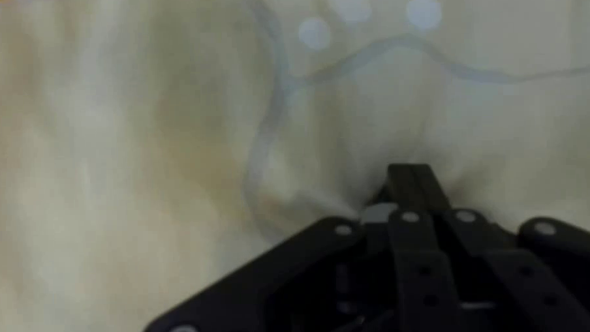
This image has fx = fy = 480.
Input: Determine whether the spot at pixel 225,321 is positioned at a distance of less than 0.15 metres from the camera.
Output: yes
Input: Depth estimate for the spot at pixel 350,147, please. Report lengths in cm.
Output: 15.5 centimetres
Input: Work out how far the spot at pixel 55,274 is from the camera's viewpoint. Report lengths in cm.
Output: 13.4 centimetres
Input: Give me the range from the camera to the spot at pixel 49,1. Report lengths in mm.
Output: 140 millimetres
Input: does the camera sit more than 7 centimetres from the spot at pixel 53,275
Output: yes
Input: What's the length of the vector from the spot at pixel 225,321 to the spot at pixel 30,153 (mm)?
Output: 81 millimetres
